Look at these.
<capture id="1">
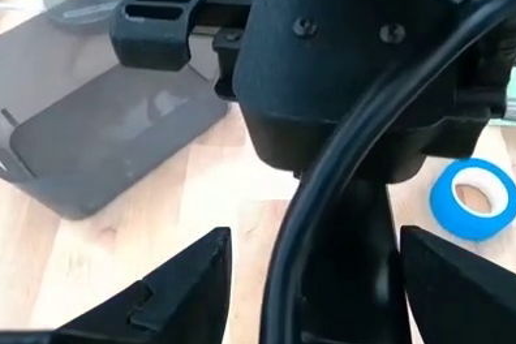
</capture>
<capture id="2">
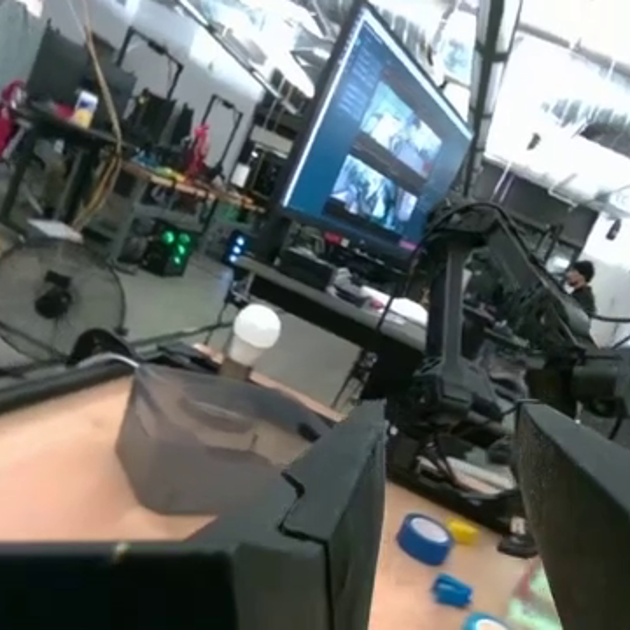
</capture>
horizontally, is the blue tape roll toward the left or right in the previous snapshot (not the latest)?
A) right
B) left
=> A)
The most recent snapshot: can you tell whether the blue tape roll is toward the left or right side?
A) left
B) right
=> B)
